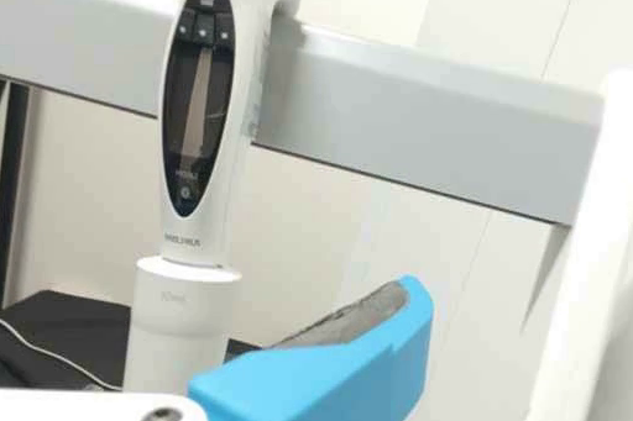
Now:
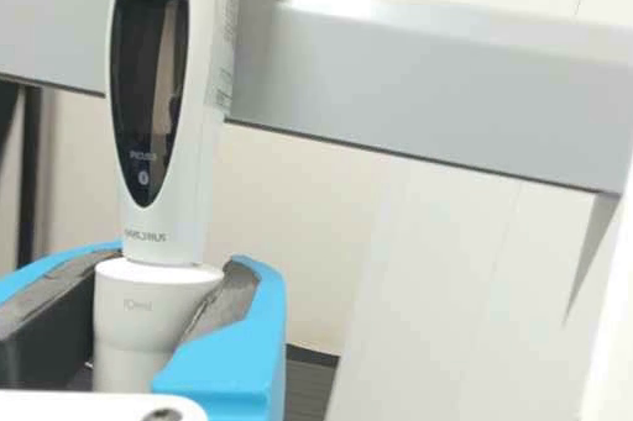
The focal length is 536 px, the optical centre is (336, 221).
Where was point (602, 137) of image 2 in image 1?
[559, 179]
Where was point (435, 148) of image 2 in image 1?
[424, 178]
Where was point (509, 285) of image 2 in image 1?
[477, 300]
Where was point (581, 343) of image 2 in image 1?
[534, 348]
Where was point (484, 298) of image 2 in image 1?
[454, 310]
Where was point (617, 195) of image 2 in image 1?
[568, 227]
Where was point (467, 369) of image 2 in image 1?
[436, 375]
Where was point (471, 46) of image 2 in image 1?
[458, 97]
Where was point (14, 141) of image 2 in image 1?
out of view
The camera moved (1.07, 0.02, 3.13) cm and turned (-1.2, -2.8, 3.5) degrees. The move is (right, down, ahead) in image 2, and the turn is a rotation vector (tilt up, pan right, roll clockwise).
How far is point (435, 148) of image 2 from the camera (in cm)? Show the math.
Match in image 1: (424, 178)
Lens distortion: small
Corrected for the turn = (424, 178) rotated by (1.2, 2.8, -3.5) degrees = (448, 160)
Shift in x = 448 - 435 = 13 px
Pixels from centre = 448 - 336 = 112 px
Depth = (focal length * move right - pixels from centre * move ahead) / shift = (536 * 1.07 - 112 * 3.13) / 13 = (573.52 - 350.56) / 13 = 222.96 / 13 = 17.2 cm
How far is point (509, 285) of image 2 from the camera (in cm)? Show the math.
Match in image 1: (477, 300)
Lens distortion: small
Corrected for the turn = (477, 300) rotated by (1.2, 2.8, -3.5) degrees = (509, 280)
Shift in y = 280 - 285 = -5 px, too small to triangulate
Depth ≈ 30.6 cm
